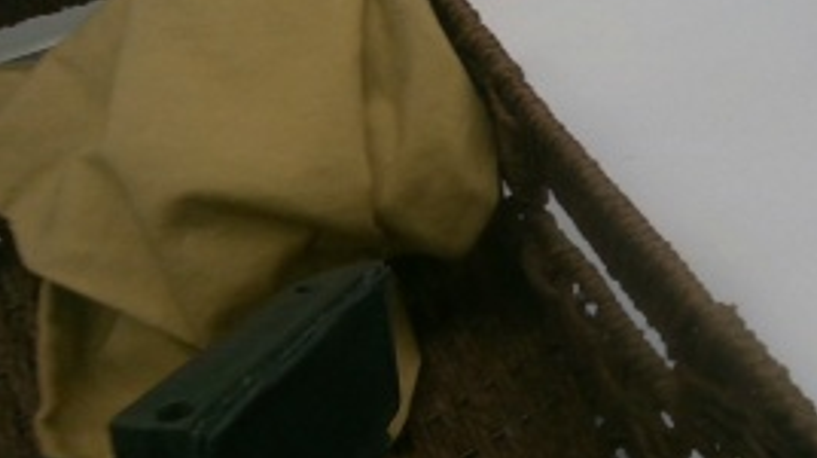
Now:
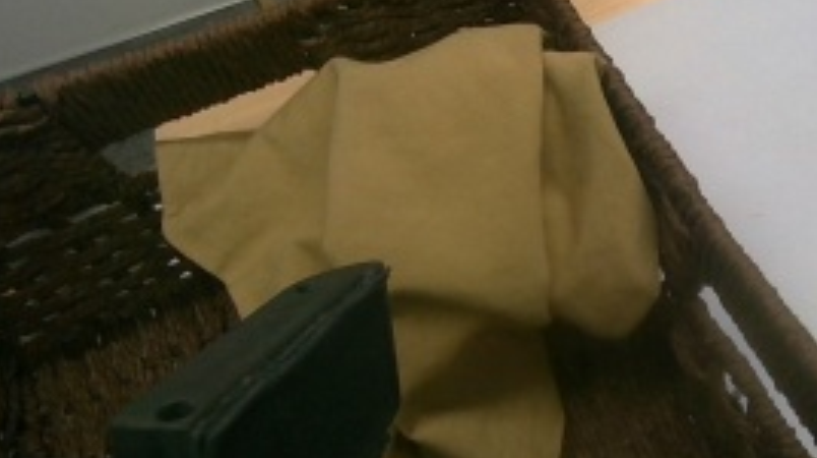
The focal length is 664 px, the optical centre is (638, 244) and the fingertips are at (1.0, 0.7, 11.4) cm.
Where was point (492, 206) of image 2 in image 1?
[303, 106]
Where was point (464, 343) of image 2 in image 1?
[283, 260]
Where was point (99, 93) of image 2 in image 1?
out of view
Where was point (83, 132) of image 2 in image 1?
out of view
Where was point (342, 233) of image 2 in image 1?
[127, 137]
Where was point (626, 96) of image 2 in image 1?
out of view
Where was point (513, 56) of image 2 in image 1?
out of view
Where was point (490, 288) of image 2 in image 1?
[301, 191]
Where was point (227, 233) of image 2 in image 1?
[11, 165]
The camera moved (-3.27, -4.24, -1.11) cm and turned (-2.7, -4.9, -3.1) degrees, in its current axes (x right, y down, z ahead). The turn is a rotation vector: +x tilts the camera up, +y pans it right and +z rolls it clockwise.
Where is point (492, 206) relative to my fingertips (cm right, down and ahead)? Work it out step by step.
Same point in image 1: (303, 106)
Lens distortion: small
Corrected for the turn = (303, 106) rotated by (2.7, 4.9, 3.1) degrees = (377, 63)
Disparity in y = 63 - 206 = -143 px
Pixels from centre = 63 - 244 = -181 px
Depth = (focal length * move down - pixels from centre * move ahead) / disparity = (664 * (-4.24) - (-181) * (-1.11)) / (-143) = (-2815.36 - 200.91) / (-143) = -3016.27 / (-143) = 21.1 cm
Right of the camera = (x - centre x) * depth / focal length = (492 - 638) * 21.1 / 664 = -4.6 cm
Down from the camera = (y - centre y) * depth / focal length = (206 - 244) * 21.1 / 664 = -1.2 cm
Offset = (right, down, depth) - fingertips = (-4.6, -1.2, 21.1) - (1.0, 0.7, 11.4) = (-5.6, -1.9, 9.7) cm
Is that point where the fingertips would close? no
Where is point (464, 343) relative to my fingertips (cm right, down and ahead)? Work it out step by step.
Same point in image 1: (283, 260)
Lens distortion: small
Corrected for the turn = (283, 260) rotated by (2.7, 4.9, 3.1) degrees = (353, 212)
Disparity in y = 212 - 343 = -131 px
Pixels from centre = 212 - 244 = -32 px
Depth = (focal length * move down - pixels from centre * move ahead) / disparity = (664 * (-4.24) - (-32) * (-1.11)) / (-131) = (-2815.36 - 35.52) / (-131) = -2850.88 / (-131) = 21.8 cm
Right of the camera = (x - centre x) * depth / focal length = (464 - 638) * 21.8 / 664 = -5.7 cm
Down from the camera = (y - centre y) * depth / focal length = (343 - 244) * 21.8 / 664 = 3.3 cm
Offset = (right, down, depth) - fingertips = (-5.7, 3.3, 21.8) - (1.0, 0.7, 11.4) = (-6.7, 2.6, 10.4) cm
Is that point where the fingertips would close? no
